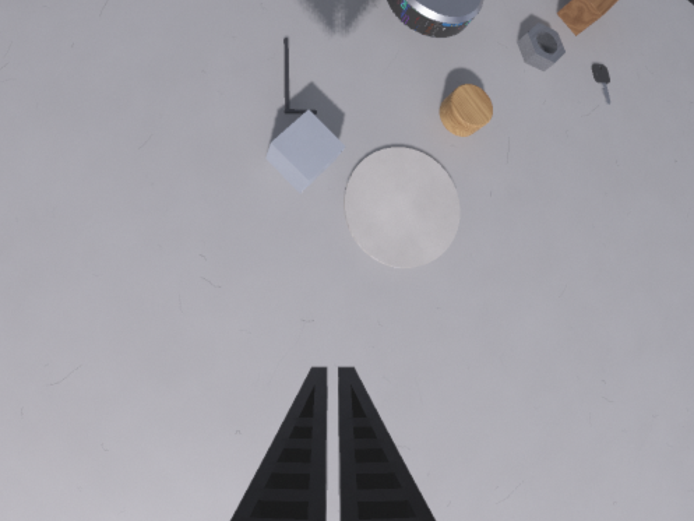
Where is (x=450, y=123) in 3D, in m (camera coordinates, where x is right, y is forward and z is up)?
(0.084, 0.410, 0.111)

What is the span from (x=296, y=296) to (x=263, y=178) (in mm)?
91

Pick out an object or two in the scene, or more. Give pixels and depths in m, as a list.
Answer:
- hex key [286,81]: 0.387 m
- coaster [401,207]: 0.398 m
- nut [546,42]: 0.451 m
- cylinder [465,111]: 0.397 m
- cube [303,151]: 0.350 m

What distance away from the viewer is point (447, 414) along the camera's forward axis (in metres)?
0.394

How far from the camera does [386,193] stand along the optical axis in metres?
0.396

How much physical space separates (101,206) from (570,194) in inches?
15.56

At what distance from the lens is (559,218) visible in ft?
1.441

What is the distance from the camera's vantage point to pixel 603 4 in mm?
432

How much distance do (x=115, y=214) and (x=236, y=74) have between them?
0.465 ft

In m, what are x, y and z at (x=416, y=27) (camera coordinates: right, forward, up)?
(0.060, 0.413, 0.199)

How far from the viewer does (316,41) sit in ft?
1.316

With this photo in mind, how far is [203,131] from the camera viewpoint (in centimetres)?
37.1

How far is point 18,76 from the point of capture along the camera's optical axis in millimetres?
338

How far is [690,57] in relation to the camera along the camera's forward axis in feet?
1.723
